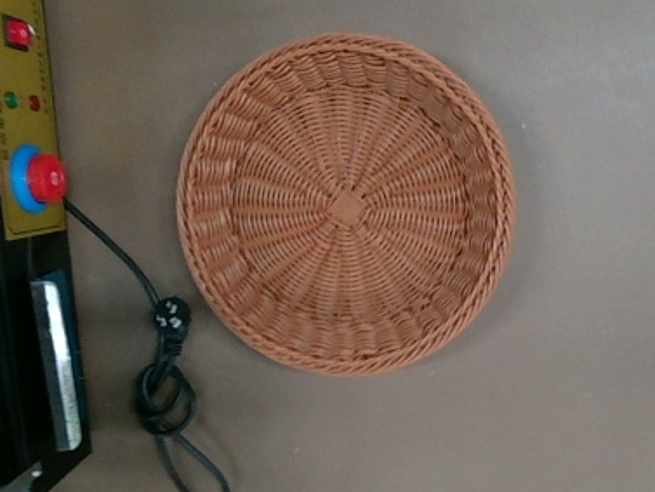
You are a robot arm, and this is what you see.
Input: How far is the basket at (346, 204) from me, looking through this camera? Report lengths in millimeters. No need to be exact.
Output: 620
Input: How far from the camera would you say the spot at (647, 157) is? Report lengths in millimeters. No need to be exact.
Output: 597
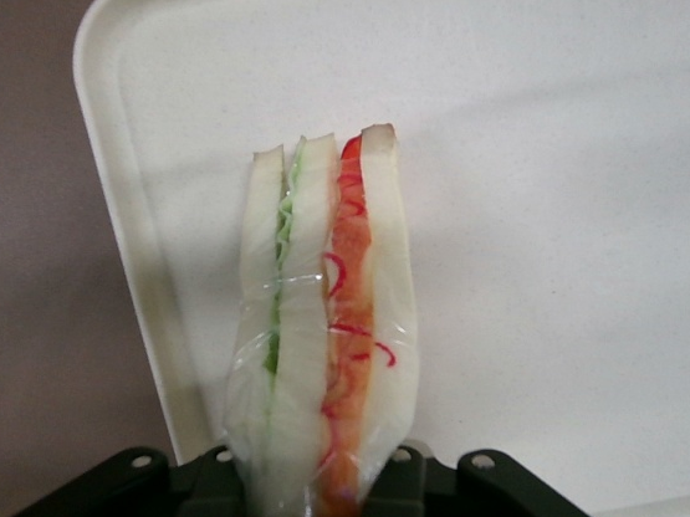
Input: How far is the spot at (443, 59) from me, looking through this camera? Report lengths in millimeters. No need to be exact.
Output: 181
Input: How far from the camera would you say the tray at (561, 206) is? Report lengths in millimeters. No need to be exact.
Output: 188
